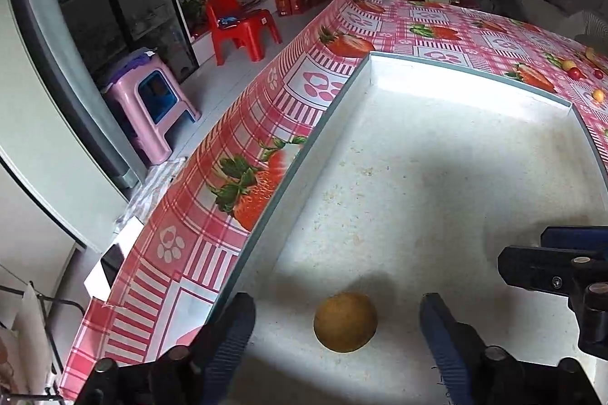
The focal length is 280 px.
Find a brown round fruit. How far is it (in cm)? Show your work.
Location: (344, 323)
Opposite edges: (313, 322), (377, 322)
Span in the image = 377 - 313 = 64 px
Physical span ≈ 2.6 cm
Depth = focal length * physical span / span in the image = 280 * 2.6 / 64 = 11.4 cm
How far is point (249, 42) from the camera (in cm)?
148.9
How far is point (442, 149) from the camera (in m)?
0.190
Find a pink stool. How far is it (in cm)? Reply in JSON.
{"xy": [150, 103], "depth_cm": 98.7}
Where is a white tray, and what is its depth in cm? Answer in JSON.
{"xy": [425, 69], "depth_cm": 22.0}
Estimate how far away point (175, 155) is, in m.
1.097
